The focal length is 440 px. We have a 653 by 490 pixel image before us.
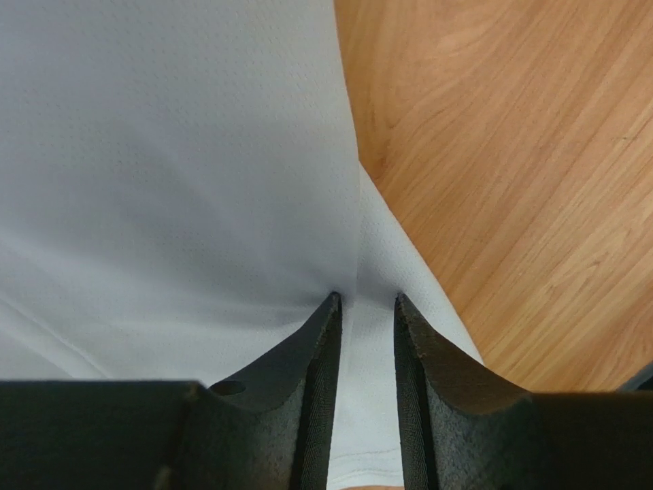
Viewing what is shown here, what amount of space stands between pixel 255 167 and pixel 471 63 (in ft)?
0.188

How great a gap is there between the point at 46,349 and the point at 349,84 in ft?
0.421

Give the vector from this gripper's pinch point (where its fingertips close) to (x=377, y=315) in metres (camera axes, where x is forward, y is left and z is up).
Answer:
(0.005, -0.004, -0.004)

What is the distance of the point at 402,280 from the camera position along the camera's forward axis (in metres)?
0.143

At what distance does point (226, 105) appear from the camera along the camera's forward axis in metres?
0.101

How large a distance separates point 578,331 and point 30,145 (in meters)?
0.196

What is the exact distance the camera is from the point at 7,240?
0.393 feet

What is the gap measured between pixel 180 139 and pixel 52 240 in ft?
0.152

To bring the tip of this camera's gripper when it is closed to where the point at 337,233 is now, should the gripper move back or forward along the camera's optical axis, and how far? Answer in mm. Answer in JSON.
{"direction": "back", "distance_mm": 19}

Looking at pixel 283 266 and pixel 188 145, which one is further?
pixel 283 266

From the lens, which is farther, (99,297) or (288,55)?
(99,297)

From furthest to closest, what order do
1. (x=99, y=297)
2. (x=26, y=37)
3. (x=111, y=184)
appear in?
(x=99, y=297) → (x=111, y=184) → (x=26, y=37)

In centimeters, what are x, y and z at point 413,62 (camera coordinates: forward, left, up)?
(9.8, -2.0, 4.1)

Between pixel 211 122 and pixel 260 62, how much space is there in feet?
0.060

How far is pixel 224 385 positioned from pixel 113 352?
95 mm

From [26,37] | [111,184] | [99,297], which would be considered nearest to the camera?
[26,37]

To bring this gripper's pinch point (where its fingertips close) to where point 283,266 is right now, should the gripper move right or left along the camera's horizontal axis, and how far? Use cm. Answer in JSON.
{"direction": "left", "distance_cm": 2.7}

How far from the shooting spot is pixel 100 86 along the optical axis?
96 mm

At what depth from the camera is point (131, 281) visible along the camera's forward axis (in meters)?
0.132

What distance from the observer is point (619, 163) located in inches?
4.71

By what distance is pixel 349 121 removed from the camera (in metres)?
0.107

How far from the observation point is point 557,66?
3.93 inches

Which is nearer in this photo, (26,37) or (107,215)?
(26,37)

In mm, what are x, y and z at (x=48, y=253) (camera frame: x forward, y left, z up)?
(123, 73, -2)

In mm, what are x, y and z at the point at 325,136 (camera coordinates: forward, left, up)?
(109, 0, 26)

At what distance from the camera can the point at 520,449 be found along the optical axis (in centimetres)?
3.2

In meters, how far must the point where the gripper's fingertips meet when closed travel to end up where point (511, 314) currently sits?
0.061
